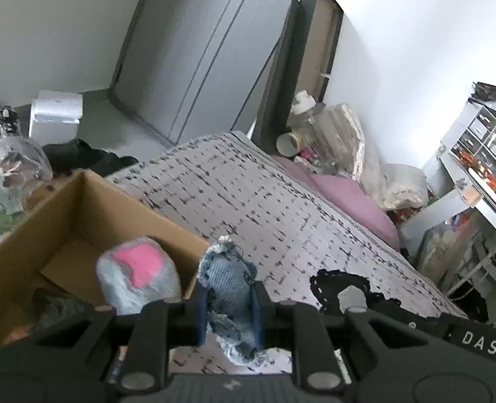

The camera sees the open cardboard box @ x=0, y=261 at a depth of 18.9 centimeters.
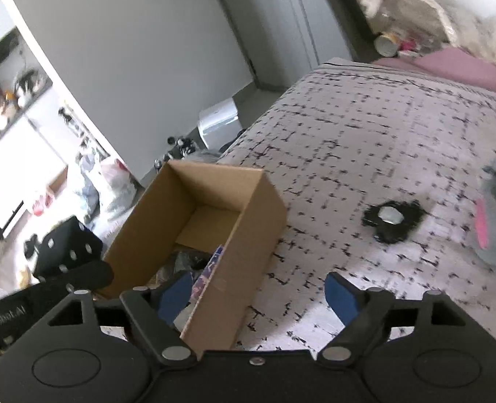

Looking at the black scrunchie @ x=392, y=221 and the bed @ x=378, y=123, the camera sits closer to the black scrunchie.
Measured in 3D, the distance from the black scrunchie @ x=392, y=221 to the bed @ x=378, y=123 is 19.5 centimeters.
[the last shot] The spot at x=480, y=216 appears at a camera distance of 19.4 centimeters.
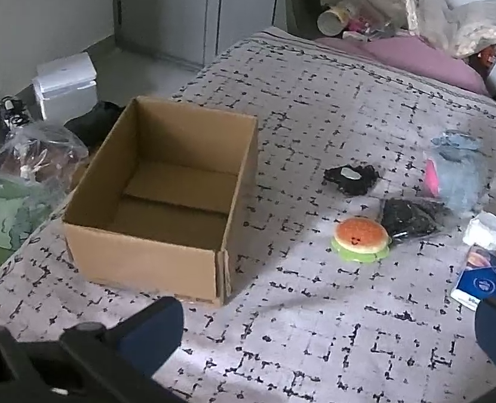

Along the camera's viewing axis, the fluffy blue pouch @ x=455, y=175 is 50.1 centimeters out.
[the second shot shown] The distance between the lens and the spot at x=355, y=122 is 40.3 centimeters.
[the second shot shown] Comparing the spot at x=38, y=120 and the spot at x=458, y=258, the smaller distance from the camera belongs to the spot at x=458, y=258.
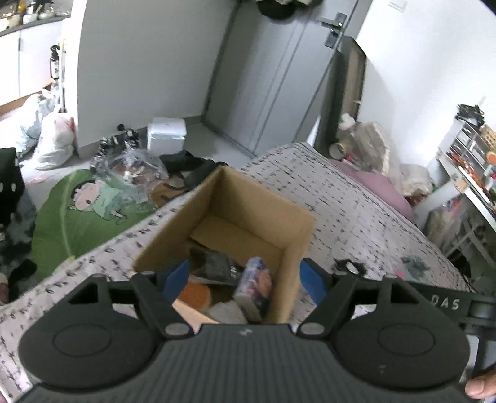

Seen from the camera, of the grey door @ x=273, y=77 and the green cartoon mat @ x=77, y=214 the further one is the grey door.
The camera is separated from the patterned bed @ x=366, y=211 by 54.0 centimeters.
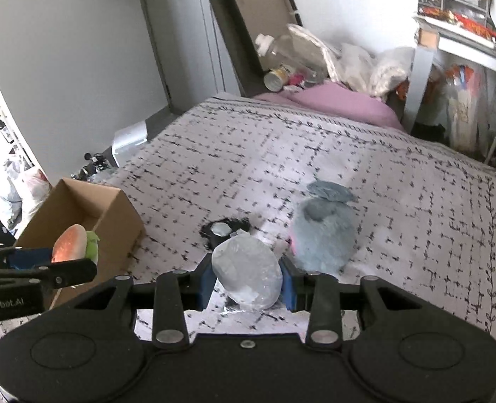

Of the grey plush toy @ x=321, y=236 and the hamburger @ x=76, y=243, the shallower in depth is the hamburger.
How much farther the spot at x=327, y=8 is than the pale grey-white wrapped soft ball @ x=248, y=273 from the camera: 62.8 centimeters.
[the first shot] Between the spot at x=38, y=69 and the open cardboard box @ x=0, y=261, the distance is 120.7 centimeters.
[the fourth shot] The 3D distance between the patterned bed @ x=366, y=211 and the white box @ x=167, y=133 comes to 102.8 centimeters.
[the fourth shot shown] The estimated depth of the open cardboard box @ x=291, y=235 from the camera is 35.4 centimeters.
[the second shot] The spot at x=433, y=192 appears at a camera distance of 27.9 centimeters.
